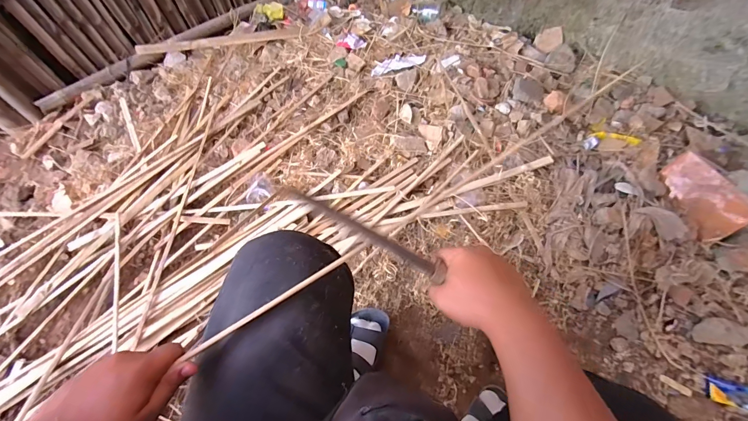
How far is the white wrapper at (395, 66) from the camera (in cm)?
119.6
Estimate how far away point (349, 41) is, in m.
1.24
